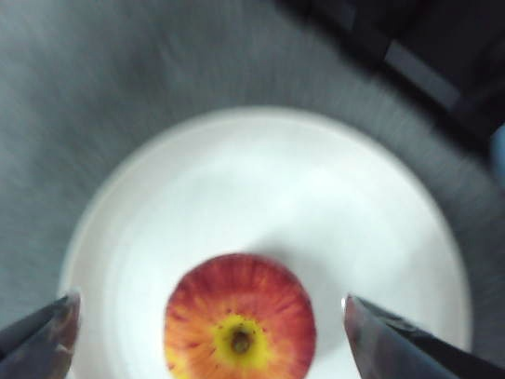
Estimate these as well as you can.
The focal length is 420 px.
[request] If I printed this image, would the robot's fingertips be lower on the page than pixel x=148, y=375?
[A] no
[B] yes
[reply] A
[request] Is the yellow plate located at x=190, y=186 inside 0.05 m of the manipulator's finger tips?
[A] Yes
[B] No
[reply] B
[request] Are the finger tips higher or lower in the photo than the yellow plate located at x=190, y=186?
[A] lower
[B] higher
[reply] A
